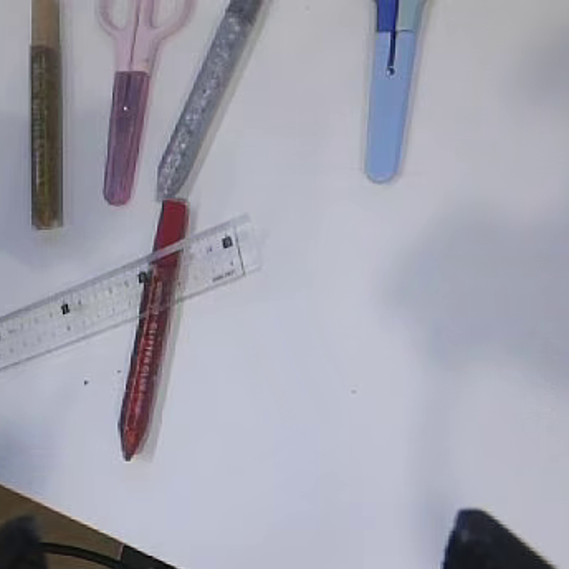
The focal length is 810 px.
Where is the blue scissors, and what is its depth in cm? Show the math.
Location: (392, 57)
Endpoints: (372, 89), (411, 92)
Apparent span = √((411 - 372)² + (92 - 89)²) = 39 px
Physical span ≈ 1.8 cm
Depth = focal length × physical span / apparent span = 810 × 1.8 / 39 = 37.4 cm
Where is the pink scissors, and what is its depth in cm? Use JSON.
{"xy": [138, 40], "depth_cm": 42.9}
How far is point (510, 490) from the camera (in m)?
0.342
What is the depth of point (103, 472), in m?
0.413
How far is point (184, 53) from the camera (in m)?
0.418
